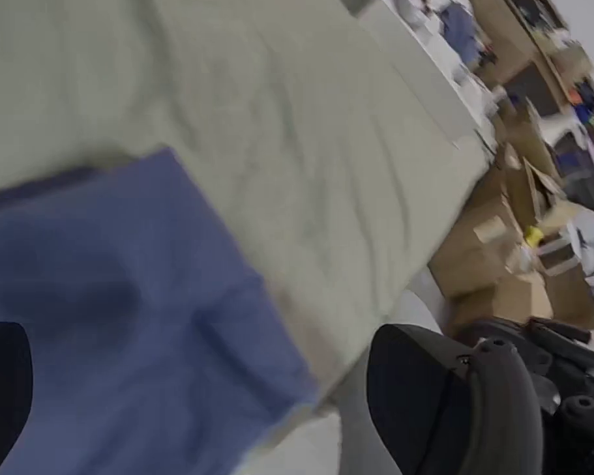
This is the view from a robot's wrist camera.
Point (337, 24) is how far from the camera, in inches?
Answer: It's roughly 19.6 in from the lens.
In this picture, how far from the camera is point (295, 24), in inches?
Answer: About 16.3 in.
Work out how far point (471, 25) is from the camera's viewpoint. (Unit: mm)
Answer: It's about 878 mm away.
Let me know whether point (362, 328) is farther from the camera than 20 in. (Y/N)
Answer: N
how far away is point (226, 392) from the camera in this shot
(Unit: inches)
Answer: Roughly 8.7 in.
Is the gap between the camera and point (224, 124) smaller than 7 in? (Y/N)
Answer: N
